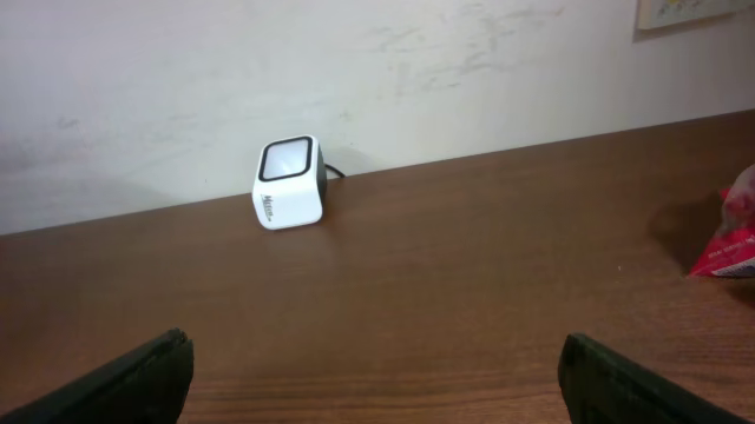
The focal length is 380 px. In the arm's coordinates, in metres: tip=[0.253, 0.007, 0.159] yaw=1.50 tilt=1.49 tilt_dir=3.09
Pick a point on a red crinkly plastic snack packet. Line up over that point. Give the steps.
Red crinkly plastic snack packet: at (727, 259)
Spot straight below the gripper: below the image
Gap right in the image ≈ 0.246 m
Gap up in the image ≈ 0.176 m
Image right, in the arm's axes = (cos(yaw), sin(yaw)) = (cos(1.50), sin(1.50)) = (0.071, 0.997)
Image up, in the arm's axes = (-sin(yaw), cos(yaw)) = (-0.997, 0.071)
Move = gap right × image right + gap up × image up = 0.246 × (0.071, 0.997) + 0.176 × (-0.997, 0.071) = (-0.158, 0.258) m
New position = tip + move = (0.253, 0.007) + (-0.158, 0.258) = (0.095, 0.265) m
Length of the move = √((-0.158)² + 0.258²) = 0.303 m
Lined up before the move (within 0.02 m)? 0.303 ≥ 0.02, so no
